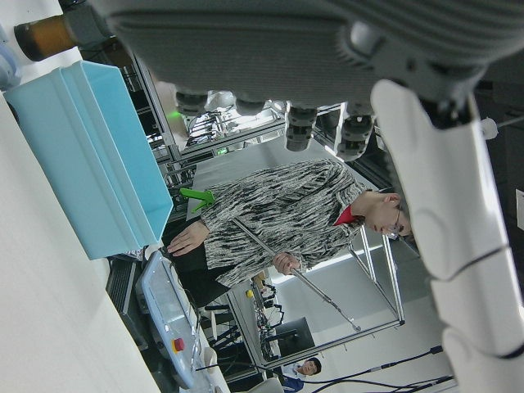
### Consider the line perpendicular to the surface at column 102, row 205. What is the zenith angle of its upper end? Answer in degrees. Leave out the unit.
86

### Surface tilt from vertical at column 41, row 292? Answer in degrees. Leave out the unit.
90

